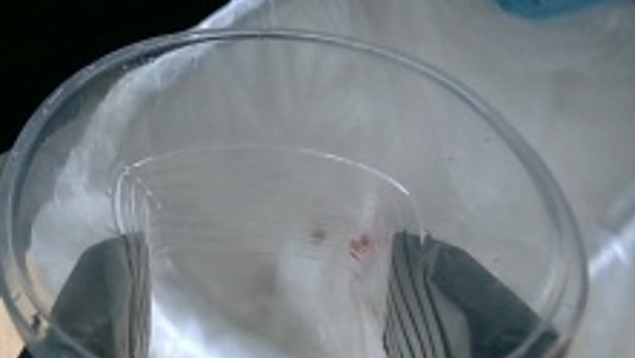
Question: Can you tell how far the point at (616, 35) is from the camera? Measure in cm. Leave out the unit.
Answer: 24.4

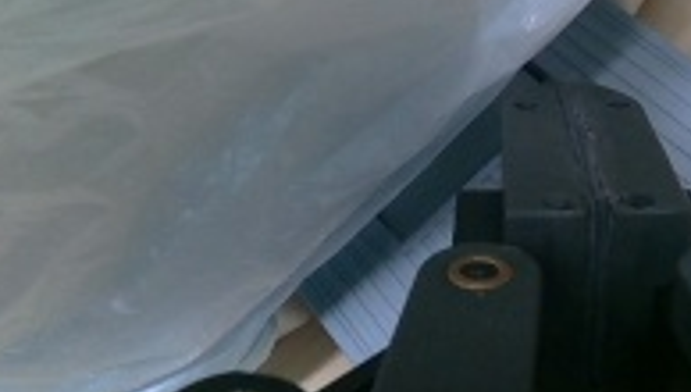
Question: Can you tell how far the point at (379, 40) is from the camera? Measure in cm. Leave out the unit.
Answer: 8.5

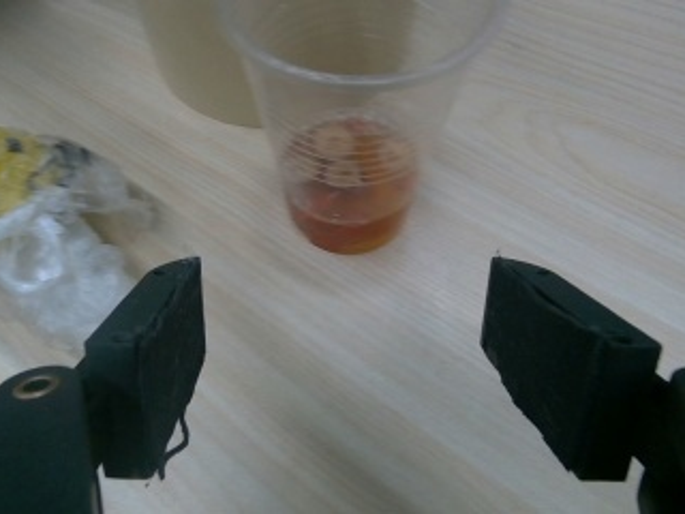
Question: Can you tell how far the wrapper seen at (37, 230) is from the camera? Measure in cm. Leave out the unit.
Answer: 14.5

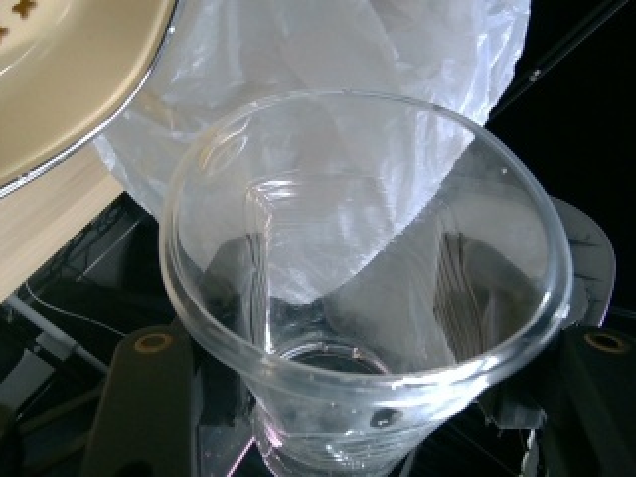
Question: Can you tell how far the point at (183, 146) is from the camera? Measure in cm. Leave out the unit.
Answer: 20.9

